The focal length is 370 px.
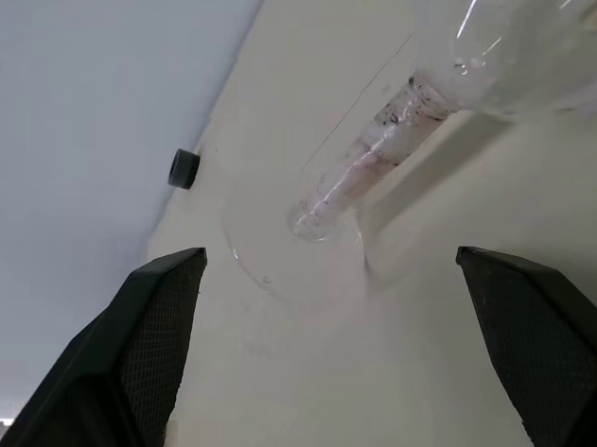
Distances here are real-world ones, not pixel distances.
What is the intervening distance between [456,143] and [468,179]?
1.8cm

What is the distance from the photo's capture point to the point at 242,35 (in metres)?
0.546

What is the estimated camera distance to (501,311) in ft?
0.267

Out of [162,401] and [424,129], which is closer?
[162,401]

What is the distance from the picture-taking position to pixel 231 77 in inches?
22.34

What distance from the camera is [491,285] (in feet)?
0.282

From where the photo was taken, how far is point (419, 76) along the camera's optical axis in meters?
0.107

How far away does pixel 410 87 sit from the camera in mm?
114

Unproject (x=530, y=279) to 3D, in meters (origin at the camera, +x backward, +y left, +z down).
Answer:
(-0.073, -0.045, 0.011)

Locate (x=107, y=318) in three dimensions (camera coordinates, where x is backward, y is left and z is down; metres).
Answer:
(-0.063, 0.032, 0.016)

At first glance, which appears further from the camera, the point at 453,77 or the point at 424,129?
the point at 424,129

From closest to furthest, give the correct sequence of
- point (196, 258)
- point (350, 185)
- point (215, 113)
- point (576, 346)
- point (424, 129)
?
point (576, 346) < point (196, 258) < point (424, 129) < point (350, 185) < point (215, 113)

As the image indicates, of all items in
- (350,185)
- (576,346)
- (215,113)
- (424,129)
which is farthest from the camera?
(215,113)

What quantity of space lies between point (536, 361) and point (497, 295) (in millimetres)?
16

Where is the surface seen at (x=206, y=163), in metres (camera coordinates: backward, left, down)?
(-0.559, 0.138, -0.089)

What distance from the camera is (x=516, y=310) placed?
77 millimetres

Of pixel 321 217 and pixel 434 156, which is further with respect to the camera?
pixel 321 217

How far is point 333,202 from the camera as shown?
16.6cm

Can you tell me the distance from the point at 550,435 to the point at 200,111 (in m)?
0.651

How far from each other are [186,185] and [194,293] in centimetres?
51.2

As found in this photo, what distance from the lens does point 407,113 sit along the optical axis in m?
0.118

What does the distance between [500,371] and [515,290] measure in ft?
0.064
